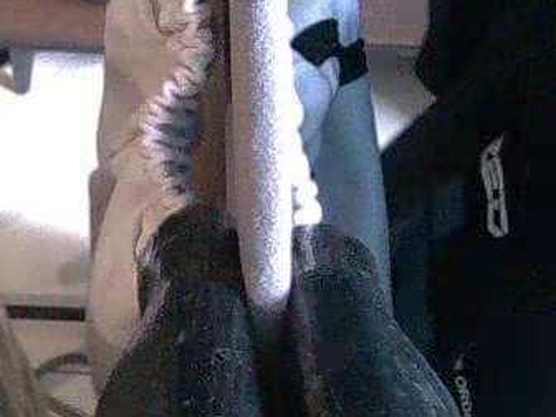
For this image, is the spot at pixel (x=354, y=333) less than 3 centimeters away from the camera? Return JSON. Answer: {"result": false}
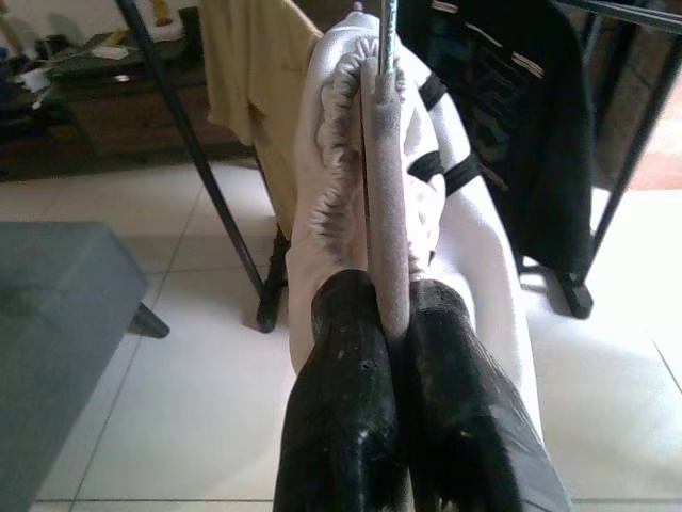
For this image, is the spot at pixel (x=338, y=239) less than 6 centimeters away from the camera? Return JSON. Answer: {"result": false}
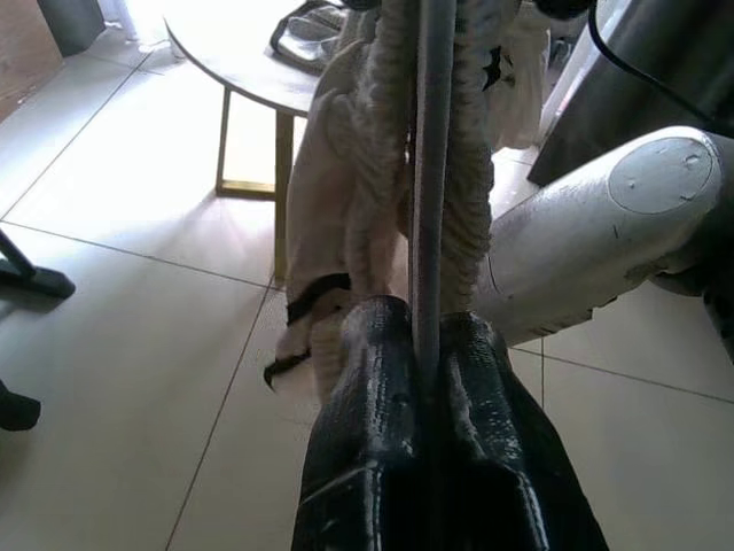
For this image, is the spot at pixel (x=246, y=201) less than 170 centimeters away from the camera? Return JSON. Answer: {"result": true}
